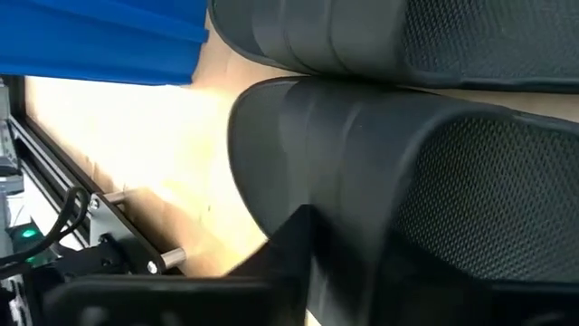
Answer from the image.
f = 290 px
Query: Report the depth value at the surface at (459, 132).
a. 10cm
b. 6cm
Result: a. 10cm
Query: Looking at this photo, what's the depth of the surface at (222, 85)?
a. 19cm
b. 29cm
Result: a. 19cm
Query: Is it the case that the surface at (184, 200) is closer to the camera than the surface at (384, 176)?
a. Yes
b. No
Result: b. No
